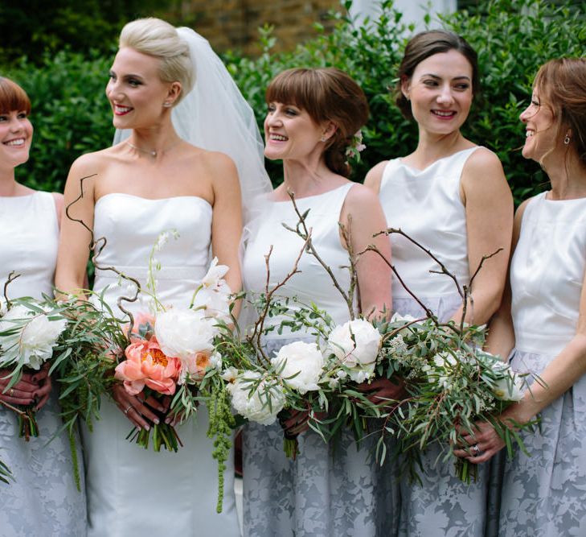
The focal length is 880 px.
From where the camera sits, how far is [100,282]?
4.02 m

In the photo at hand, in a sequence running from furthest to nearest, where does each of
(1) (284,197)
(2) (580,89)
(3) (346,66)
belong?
(3) (346,66), (1) (284,197), (2) (580,89)

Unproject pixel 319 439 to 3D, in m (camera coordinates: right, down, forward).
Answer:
(0.11, 0.71, 3.65)

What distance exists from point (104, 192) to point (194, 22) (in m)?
6.71

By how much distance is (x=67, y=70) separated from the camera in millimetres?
6824

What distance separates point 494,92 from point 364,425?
220 centimetres

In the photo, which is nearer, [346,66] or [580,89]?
[580,89]

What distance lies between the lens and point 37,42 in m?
10.5

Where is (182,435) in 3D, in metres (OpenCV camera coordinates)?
(-0.48, 0.73, 3.83)

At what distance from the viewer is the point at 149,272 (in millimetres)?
3629

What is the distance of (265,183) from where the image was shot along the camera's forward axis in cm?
432

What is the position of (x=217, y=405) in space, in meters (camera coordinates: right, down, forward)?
(-0.28, 0.51, 3.26)

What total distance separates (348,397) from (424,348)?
13.6 inches

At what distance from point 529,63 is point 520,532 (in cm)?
252

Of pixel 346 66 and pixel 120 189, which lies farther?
pixel 346 66

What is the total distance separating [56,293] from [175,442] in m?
0.84

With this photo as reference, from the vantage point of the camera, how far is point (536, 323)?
140 inches

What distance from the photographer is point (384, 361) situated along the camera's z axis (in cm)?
341

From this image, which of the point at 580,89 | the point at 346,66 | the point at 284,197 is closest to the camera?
the point at 580,89

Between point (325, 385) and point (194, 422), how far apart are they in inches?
29.6

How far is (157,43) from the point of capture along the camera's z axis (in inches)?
159

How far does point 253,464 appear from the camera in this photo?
387cm

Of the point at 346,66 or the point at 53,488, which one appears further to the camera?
the point at 346,66
